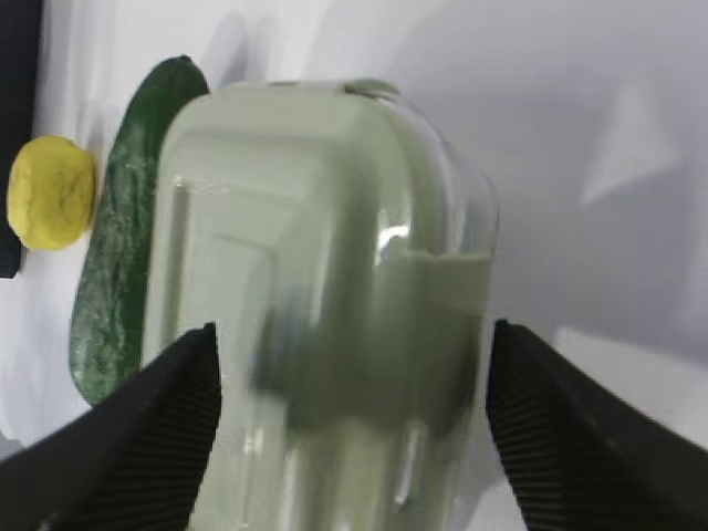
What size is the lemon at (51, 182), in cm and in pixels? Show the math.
Real size ≈ 6.7 cm
Endpoints: (45, 249), (56, 137)
Apparent size = √((56 - 45)² + (249 - 137)²) = 113 px
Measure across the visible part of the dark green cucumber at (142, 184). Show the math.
Real size ≈ 16.5 cm
Endpoints: (89, 402), (174, 57)
Apparent size = √((174 - 89)² + (402 - 57)²) = 355 px
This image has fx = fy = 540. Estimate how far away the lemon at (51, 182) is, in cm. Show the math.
Distance from the camera = focal length · real size / apparent size = 540 · 6.7 / 113 = 32.0 cm
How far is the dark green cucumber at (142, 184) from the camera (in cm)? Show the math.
Distance from the camera = focal length · real size / apparent size = 540 · 16.5 / 355 = 25.1 cm
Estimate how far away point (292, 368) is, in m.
0.115
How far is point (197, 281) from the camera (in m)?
0.141
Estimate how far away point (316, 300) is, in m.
0.109
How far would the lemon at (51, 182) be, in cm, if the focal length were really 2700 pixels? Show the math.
Distance from the camera = focal length · real size / apparent size = 2700 · 6.7 / 113 = 160.1 cm
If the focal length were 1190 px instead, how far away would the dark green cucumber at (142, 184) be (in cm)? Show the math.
Distance from the camera = focal length · real size / apparent size = 1190 · 16.5 / 355 = 55.3 cm
